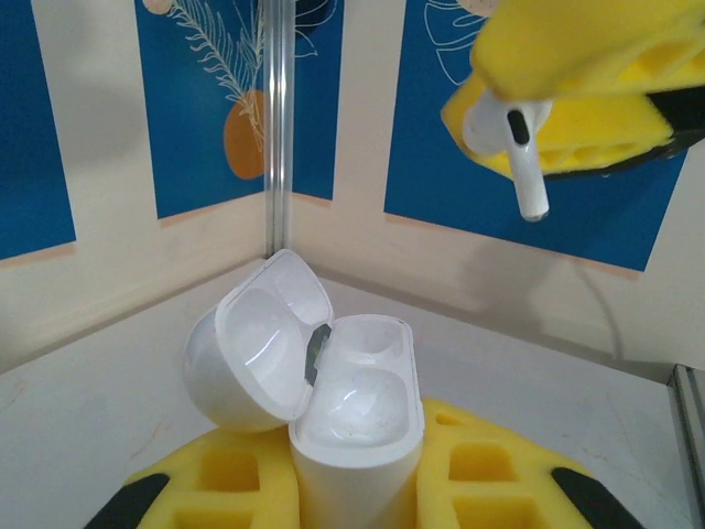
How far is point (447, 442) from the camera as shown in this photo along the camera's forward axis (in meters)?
0.068

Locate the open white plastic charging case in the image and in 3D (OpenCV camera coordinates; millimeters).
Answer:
(359, 407), at (1, 22, 66)

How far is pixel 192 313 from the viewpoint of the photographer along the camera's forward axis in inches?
26.00

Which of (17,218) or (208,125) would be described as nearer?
(17,218)

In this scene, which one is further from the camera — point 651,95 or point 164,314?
point 164,314

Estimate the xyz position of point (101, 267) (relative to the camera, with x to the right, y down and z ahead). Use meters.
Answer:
(-0.355, 0.005, 0.608)

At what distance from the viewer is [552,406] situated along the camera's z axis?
1.716ft

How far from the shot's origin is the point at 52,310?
0.561m

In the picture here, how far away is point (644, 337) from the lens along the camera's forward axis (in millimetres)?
638

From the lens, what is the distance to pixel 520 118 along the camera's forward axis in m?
0.089

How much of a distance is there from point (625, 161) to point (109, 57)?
24.34 inches

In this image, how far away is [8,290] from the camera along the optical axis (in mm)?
512

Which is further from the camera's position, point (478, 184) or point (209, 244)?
point (209, 244)

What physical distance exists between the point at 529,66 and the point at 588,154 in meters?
0.049

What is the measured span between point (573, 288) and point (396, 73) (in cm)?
44.6

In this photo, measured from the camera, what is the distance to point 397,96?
2.369ft

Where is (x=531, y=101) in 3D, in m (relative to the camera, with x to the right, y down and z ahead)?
(0.037, -0.033, 0.089)

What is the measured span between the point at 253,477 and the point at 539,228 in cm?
68.1
